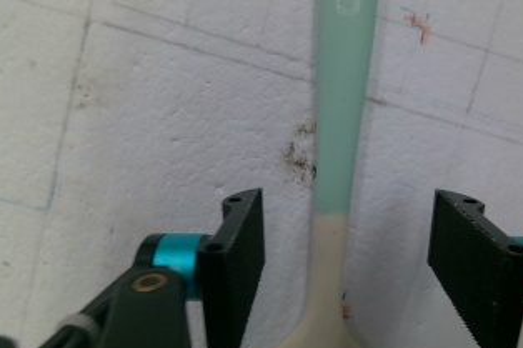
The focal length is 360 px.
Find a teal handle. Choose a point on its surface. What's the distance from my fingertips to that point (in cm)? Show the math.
Where the fingertips would meet: pixel (344, 223), depth ≈ 11.4 cm
Teal handle: pixel (338, 52), depth ≈ 11.5 cm
Forward = object depth - fingertip depth = 11.5 - 11.4 = 0.1 cm
Right of the fingertips ≈ -0.2 cm
Down from the fingertips ≈ -5.4 cm
Straight-line distance = sqrt(forward^2 + right^2 + down^2) = sqrt(0.1^2 + (-0.2)^2 + (-5.4)^2) = 5.4 cm
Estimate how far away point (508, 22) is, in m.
0.115
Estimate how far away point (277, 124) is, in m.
0.117
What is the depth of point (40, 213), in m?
0.119
